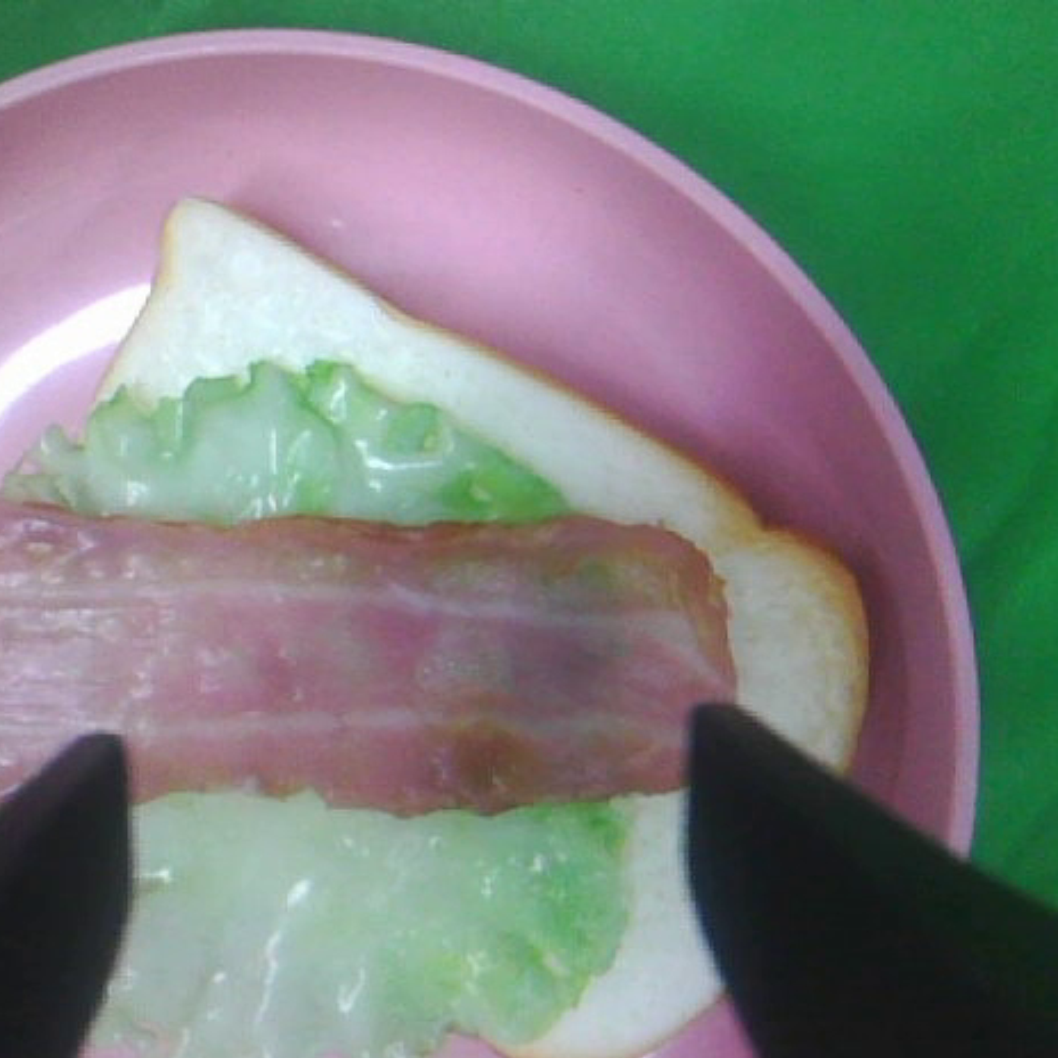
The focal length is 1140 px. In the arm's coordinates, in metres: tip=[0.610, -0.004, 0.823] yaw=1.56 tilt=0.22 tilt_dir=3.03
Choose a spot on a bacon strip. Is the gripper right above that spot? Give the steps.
Bacon strip: at (384, 666)
Spot straight below the gripper: (377, 702)
Gap right in the picture ≈ 0.001 m
Gap up in the picture ≈ 0.005 m
Picture right, in the arm's axes = (cos(yaw), sin(yaw)) = (cos(1.56), sin(1.56)) = (0.011, 1.000)
Picture up, in the arm's axes = (-sin(yaw), cos(yaw)) = (-1.000, 0.011)
Move = gap right * picture right + gap up * picture up = 0.001 * (0.011, 1.000) + 0.005 * (-1.000, 0.011) = (-0.005, 0.001) m
Target = tip + move = (0.610, -0.004) + (-0.005, 0.001) = (0.605, -0.003) m
Distance to move = sqrt((-0.005)^2 + 0.001^2) = 0.005 m
Lined up (within 0.02 m)? 0.005 < 0.02, so yes
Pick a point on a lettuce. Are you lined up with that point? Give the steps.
Lettuce: at (304, 933)
Spot straight below the gripper: (377, 702)
Gap right in the picture ≈ -0.010 m
Gap up in the picture ≈ -0.043 m
Picture right, in the arm's axes = (cos(yaw), sin(yaw)) = (cos(1.56), sin(1.56)) = (0.011, 1.000)
Picture up, in the arm's axes = (-sin(yaw), cos(yaw)) = (-1.000, 0.011)
Move = gap right * picture right + gap up * picture up = -0.010 * (0.011, 1.000) + (-0.043) * (-1.000, 0.011) = (0.043, -0.010) m
Target = tip + move = (0.610, -0.004) + (0.043, -0.010) = (0.653, -0.014) m
Distance to move = sqrt(0.043^2 + (-0.010)^2) = 0.044 m
Lined up (within 0.02 m)? 0.044 >= 0.02, so no
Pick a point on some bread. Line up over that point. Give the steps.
Bread: at (238, 297)
Spot straight below the gripper: (377, 702)
Gap right in the picture ≈ -0.021 m
Gap up in the picture ≈ 0.055 m
Picture right, in the arm's axes = (cos(yaw), sin(yaw)) = (cos(1.56), sin(1.56)) = (0.011, 1.000)
Picture up, in the arm's axes = (-sin(yaw), cos(yaw)) = (-1.000, 0.011)
Move = gap right * picture right + gap up * picture up = -0.021 * (0.011, 1.000) + 0.055 * (-1.000, 0.011) = (-0.055, -0.020) m
Target = tip + move = (0.610, -0.004) + (-0.055, -0.020) = (0.555, -0.024) m
Distance to move = sqrt((-0.055)^2 + (-0.020)^2) = 0.059 m
Lined up before moving (within 0.02 m)? 0.059 >= 0.02, so no
